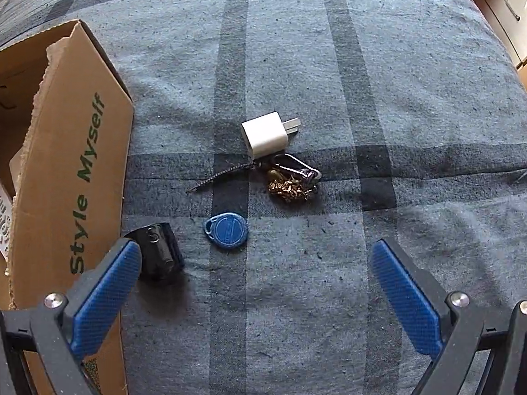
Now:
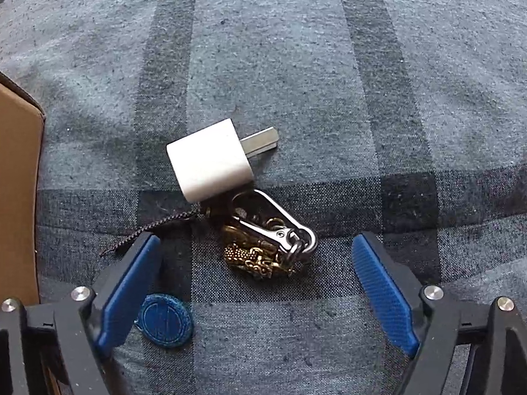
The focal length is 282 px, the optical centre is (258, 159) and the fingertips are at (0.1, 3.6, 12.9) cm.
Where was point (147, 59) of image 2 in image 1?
[218, 77]
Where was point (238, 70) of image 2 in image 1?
[275, 89]
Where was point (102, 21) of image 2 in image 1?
[178, 48]
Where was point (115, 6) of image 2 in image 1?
[186, 39]
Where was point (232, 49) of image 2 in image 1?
[271, 77]
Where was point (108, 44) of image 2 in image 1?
[185, 64]
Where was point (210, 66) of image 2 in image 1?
[258, 85]
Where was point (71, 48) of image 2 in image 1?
[154, 63]
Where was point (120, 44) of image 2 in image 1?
[195, 65]
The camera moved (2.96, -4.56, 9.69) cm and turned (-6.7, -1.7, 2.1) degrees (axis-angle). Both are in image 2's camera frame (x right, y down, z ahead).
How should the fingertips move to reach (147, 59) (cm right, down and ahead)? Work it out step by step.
Same point in image 1: (218, 77)
Lens distortion: too large to triangulate
Depth ≈ 14.5 cm
Right of the camera ≈ -6.4 cm
Down from the camera ≈ -5.7 cm
From the fingertips = (right, down, depth) - fingertips = (-6.4, -5.7, 14.5) - (0.1, 3.6, 12.9) = (-6.5, -9.3, 1.6) cm
Is that point where the fingertips would close? no
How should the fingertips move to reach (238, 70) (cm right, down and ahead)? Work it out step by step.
Same point in image 1: (275, 89)
Lens distortion: small
With the camera's turn undone = (275, 89) rotated by (6.7, 1.7, -2.1) degrees = (281, 52)
Disparity in x = 281 - 238 = 43 px
Pixels from centre = 281 - 258 = 23 px
Depth = (focal length · move right - pixels from centre · move ahead) / disparity = (282 · 2.96 - 23 · 9.69) / 43 = (834.72 - 222.87) / 43 = 611.85 / 43 = 14.2 cm
Right of the camera ≈ -1.0 cm
Down from the camera ≈ -4.7 cm
From the fingertips = (right, down, depth) - fingertips = (-1.0, -4.7, 14.2) - (0.1, 3.6, 12.9) = (-1.1, -8.3, 1.3) cm
Is that point where the fingertips would close? no
